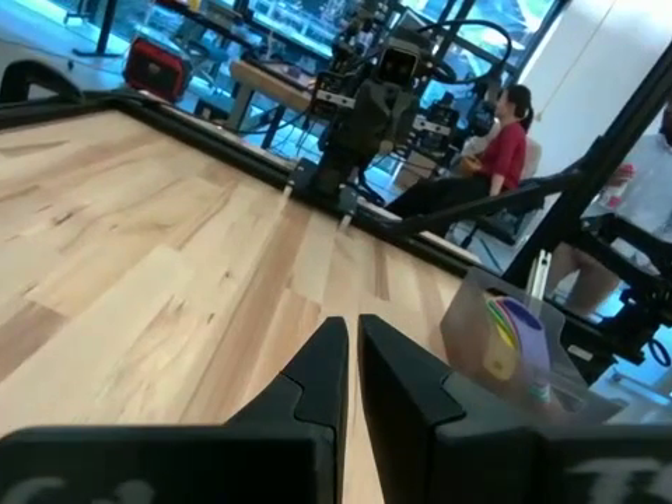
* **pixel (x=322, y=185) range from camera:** 745 millimeters
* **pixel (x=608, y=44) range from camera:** 3528 millimeters
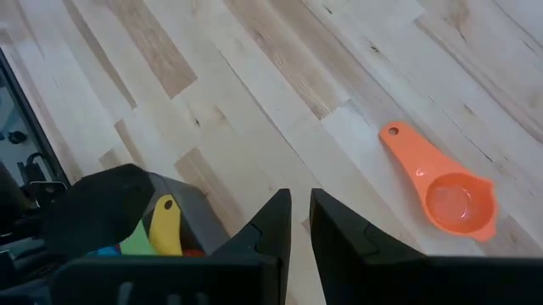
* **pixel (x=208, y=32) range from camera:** 370 millimeters
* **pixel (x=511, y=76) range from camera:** 283 millimeters
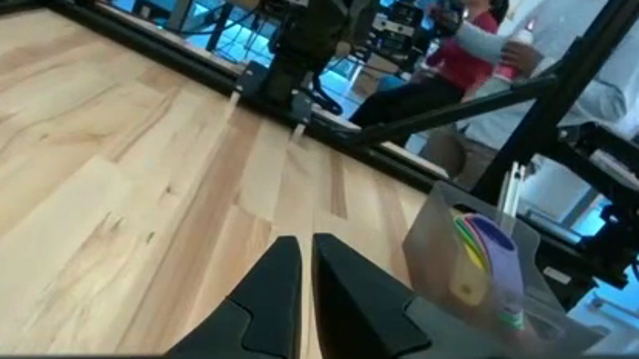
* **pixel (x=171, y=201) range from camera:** 432 millimeters
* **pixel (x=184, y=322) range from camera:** 322 millimeters
